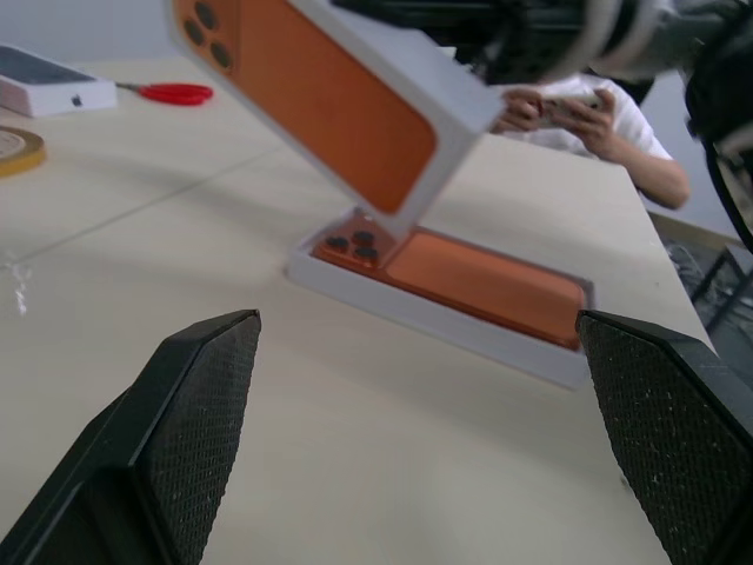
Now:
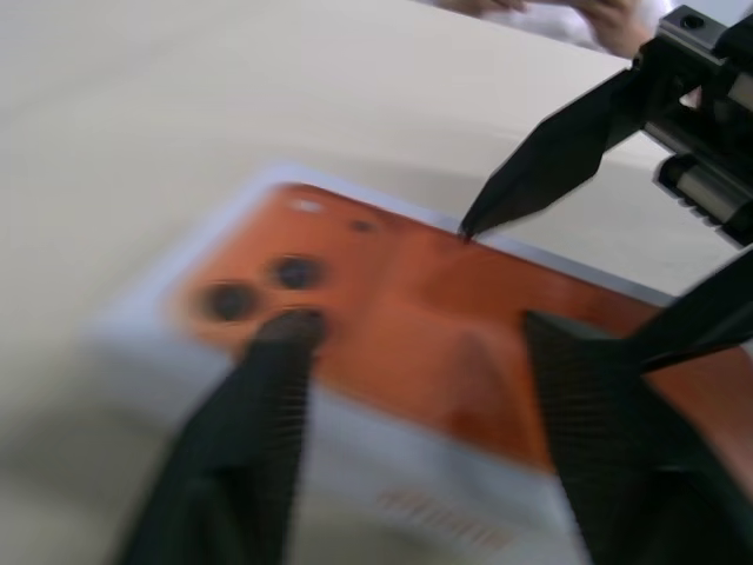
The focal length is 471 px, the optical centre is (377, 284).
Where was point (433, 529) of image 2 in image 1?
[415, 303]
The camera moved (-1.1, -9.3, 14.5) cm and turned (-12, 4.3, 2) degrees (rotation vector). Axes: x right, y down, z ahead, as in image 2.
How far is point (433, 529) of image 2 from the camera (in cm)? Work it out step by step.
In image 1: (415, 303)
Lens distortion: small
Without the rotation = (415, 303) rotated by (12, -4.3, -2) degrees = (379, 203)
Shift in y = 203 - 529 = -326 px
Pixels from centre = 203 - 284 = -81 px
Depth = (focal length × move down - pixels from centre × move ahead) / shift = (471 × (-9.3) - (-81) × 14.5) / (-326) = (-4380.3 - (-1174.5)) / (-326) = -3205.8 / (-326) = 9.8 cm
